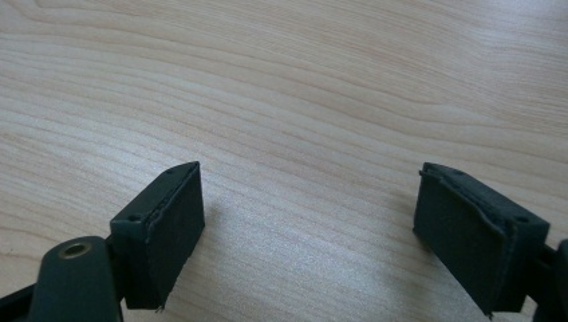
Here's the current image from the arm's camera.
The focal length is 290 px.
The depth of the spot at pixel [181, 157] is 11.6 centimeters.
As the crow flies, the spot at pixel [181, 157] to the spot at pixel [172, 200] is 5.1 centimeters.
From the spot at pixel [315, 69] to the spot at pixel [548, 27] it is 12.8 centimeters.
